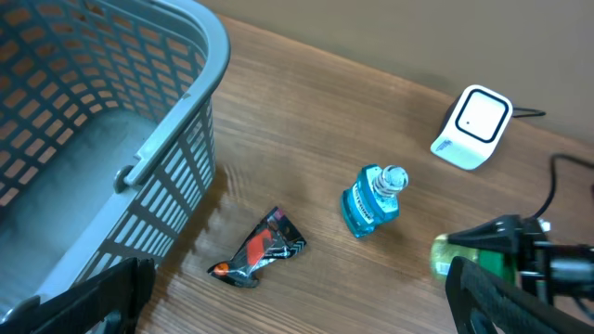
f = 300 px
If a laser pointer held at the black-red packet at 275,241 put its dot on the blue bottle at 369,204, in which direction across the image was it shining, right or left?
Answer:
right
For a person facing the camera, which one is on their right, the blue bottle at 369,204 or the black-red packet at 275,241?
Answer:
the black-red packet
